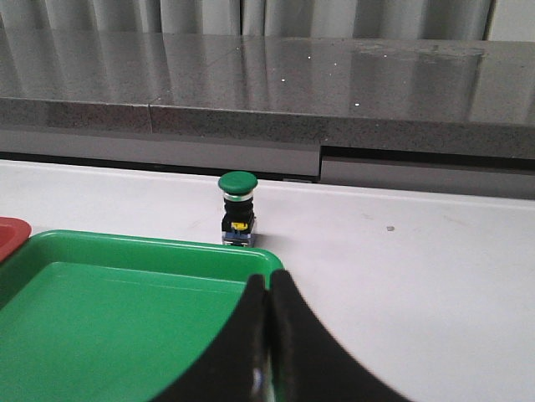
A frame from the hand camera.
<question>Gripper needs clearance from the green tray @ (x=109, y=316). Right or left?</question>
<answer>right</answer>
<question>Is the green button to the right of the green tray @ (x=109, y=316) or to the left of it, in the image?</question>
<answer>right</answer>
<question>in the picture, is the green button down or up relative to the green tray @ (x=109, y=316)?</question>
<answer>up</answer>
